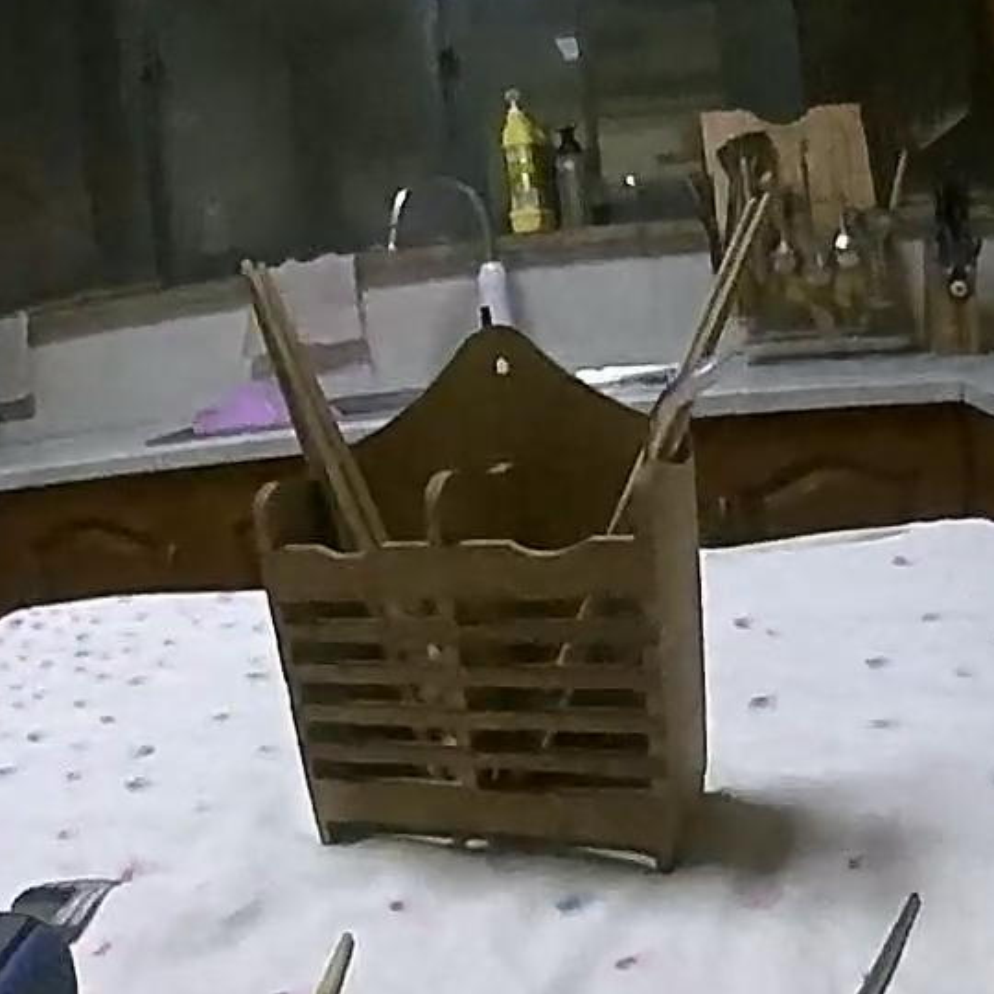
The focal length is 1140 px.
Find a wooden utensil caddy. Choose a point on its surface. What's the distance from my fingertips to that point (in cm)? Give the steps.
Where the fingertips would meet: pixel (548, 909), depth: about 12.9 cm
Wooden utensil caddy: pixel (490, 672), depth: about 38.5 cm
Ahead = object depth - fingertip depth = 38.5 - 12.9 = 25.6 cm
Right of the fingertips: about -1.7 cm
Down from the fingertips: about -1.1 cm
Distance = sqrt(ahead^2 + right^2 + down^2) = sqrt(25.6^2 + (-1.7)^2 + (-1.1)^2) = 25.7 cm
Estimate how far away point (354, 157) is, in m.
2.091
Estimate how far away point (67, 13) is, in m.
2.096
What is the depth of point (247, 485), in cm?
153.8
